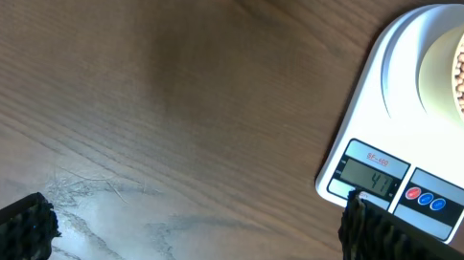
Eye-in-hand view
From the tips of the fingers, how far forward along the approach axis is the display at (359,174)? Reply in plain English.
For the fingertips to be even with the display at (359,174), the arm must advance 157 millimeters.

how much distance between gripper fingers and the bowl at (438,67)
Reply in plain English.
The bowl sits 246 millimeters from the gripper's fingertips.

State whether the scale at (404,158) appears left or right of the gripper. Reply in plain English.
The side of the gripper that the scale is on is the right.

I need to line up with the display at (359,174). How far sideways? Reply in plain English.
The lateral offset of the display at (359,174) from the gripper fingertips is 145 millimeters right.

Advance the TCP 90 millimeters along its approach direction: would it remain short of the scale? Answer yes or no.
yes

